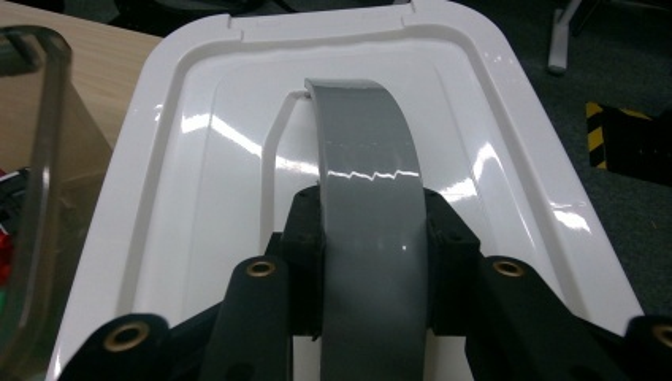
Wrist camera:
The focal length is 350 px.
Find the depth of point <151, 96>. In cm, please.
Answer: 16.5 centimetres or so.
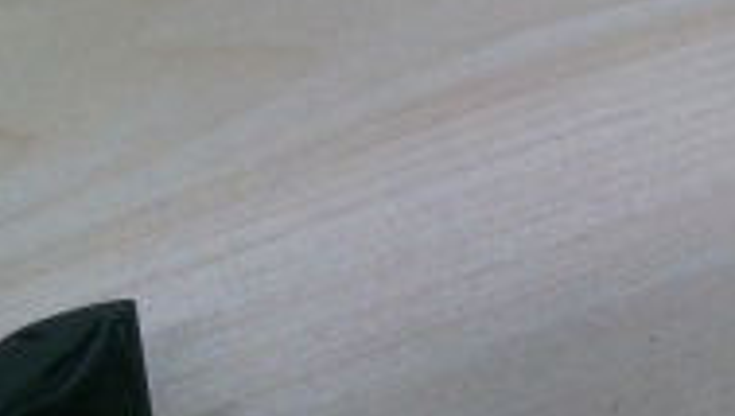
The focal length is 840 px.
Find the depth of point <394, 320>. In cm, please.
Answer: 10.7 centimetres or so.
